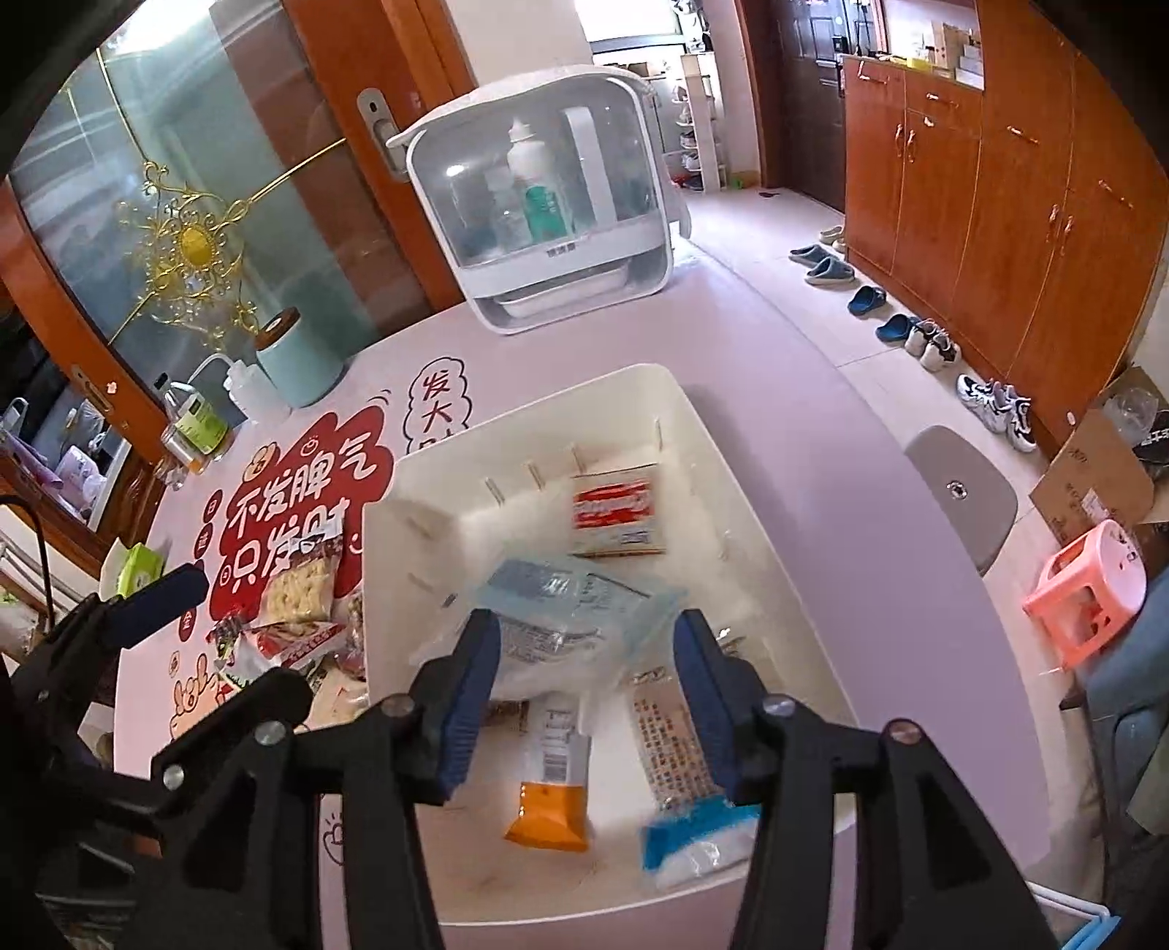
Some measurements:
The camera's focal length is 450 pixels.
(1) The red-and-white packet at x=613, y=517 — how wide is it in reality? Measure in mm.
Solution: approximately 64 millimeters
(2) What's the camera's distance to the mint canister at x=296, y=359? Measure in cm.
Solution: approximately 51.6 centimeters
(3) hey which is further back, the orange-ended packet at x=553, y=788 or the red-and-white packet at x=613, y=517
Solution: the red-and-white packet
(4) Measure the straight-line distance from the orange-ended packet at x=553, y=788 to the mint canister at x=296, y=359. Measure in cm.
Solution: approximately 61.4 centimeters
